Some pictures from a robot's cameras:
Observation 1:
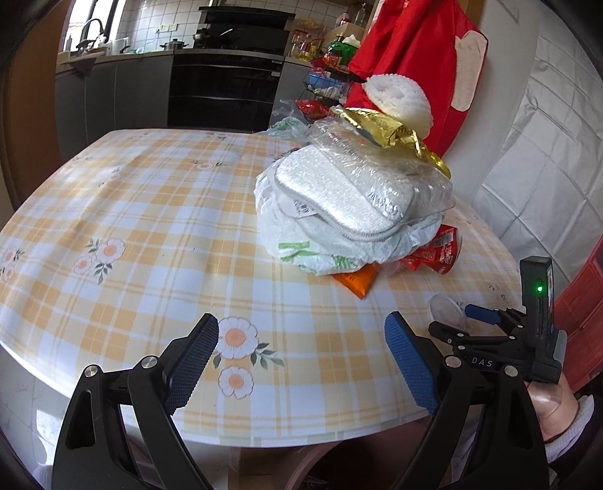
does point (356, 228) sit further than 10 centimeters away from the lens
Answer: yes
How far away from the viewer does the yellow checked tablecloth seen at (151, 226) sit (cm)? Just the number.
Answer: 23.5
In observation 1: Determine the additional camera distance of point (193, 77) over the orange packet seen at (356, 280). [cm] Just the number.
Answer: 108.2
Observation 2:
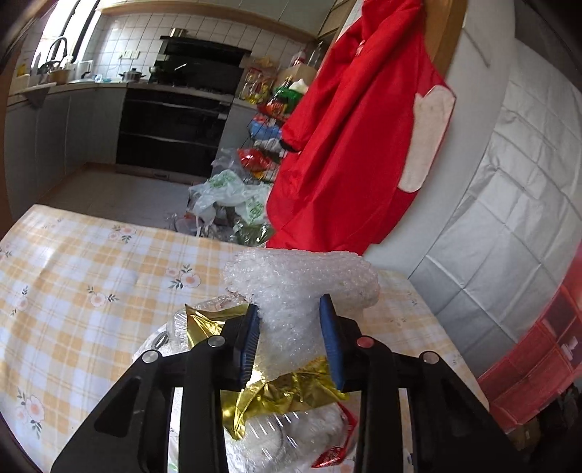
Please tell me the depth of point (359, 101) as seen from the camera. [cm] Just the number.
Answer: 38.1
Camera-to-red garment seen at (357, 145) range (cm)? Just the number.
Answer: 42.2
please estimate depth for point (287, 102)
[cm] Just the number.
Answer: 104.9
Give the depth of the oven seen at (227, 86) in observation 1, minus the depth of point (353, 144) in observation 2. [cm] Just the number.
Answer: 103.4
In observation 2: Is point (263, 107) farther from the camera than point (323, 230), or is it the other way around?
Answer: point (263, 107)
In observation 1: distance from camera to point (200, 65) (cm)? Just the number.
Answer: 126.3
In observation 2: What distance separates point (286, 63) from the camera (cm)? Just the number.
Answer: 170.6
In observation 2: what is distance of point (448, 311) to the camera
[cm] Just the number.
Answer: 66.6
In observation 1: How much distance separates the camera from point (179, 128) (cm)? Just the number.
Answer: 161.7
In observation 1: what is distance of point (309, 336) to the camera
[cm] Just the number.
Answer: 19.5
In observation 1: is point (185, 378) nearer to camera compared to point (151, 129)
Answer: yes
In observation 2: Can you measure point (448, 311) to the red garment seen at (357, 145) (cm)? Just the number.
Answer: 70.4
